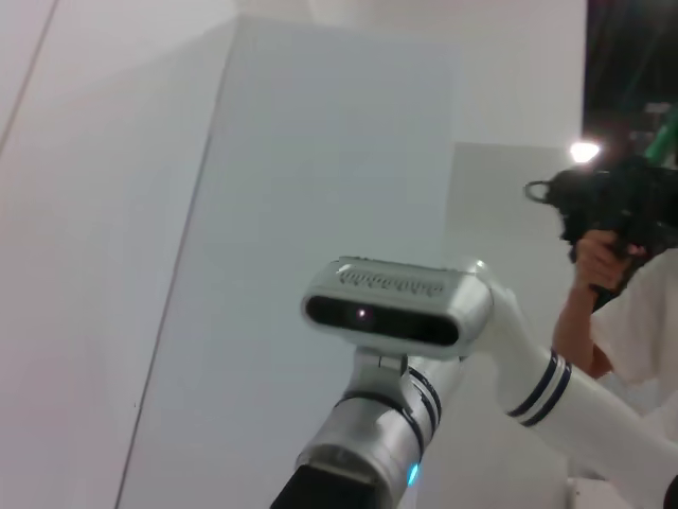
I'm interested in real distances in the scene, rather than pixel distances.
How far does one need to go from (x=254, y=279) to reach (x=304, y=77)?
0.36m

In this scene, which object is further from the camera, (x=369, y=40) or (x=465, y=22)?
(x=465, y=22)

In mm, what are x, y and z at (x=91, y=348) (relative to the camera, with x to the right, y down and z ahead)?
(-290, 110, 785)

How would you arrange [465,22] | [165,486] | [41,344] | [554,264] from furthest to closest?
[465,22] → [554,264] → [165,486] → [41,344]

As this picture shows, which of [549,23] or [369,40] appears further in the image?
[549,23]

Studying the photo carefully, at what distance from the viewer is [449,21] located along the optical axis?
7.534 feet

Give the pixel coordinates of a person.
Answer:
[617,274]

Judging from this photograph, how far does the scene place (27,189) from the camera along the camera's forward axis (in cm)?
65.2

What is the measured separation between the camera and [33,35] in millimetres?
641

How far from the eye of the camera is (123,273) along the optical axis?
2.759 ft

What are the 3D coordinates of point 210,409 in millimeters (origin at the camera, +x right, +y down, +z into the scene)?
(-170, 214, 907)

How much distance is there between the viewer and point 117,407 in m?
0.85

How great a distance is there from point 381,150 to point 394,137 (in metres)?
0.03

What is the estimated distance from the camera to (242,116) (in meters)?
1.06

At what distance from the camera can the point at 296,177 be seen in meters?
1.02

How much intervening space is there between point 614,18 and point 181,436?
430.6 cm

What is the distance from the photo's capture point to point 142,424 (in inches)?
35.65

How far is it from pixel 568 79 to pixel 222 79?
1.47 metres
